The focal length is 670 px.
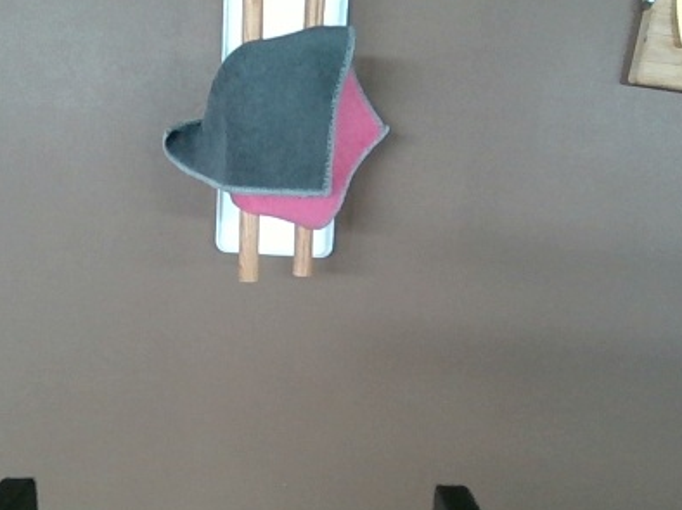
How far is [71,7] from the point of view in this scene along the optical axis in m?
0.570

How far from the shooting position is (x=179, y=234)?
23.93 inches

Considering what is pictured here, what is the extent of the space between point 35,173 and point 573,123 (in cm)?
48.4

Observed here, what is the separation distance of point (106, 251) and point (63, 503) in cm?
26.5

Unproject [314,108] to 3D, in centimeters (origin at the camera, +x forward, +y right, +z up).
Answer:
(48.0, -2.0, 10.5)

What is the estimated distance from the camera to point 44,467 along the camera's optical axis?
2.096 feet

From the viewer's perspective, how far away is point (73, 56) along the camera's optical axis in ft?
1.892

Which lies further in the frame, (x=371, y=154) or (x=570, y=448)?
(x=570, y=448)

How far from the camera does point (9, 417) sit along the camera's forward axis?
0.629 meters

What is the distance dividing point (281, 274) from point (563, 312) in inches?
10.32

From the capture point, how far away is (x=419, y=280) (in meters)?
0.626

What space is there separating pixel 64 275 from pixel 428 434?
1.238 ft

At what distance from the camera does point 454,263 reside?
62.5cm

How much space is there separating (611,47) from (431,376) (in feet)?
1.083

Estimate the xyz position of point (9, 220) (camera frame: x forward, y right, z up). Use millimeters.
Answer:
(597, -308, 32)

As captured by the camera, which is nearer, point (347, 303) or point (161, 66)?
point (161, 66)

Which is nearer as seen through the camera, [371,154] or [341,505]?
[371,154]

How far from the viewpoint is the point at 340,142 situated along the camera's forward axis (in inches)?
20.46

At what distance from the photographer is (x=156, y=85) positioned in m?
0.585

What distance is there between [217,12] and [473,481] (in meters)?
0.498

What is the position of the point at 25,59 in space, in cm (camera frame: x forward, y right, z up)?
(57.5, -28.2, 17.5)
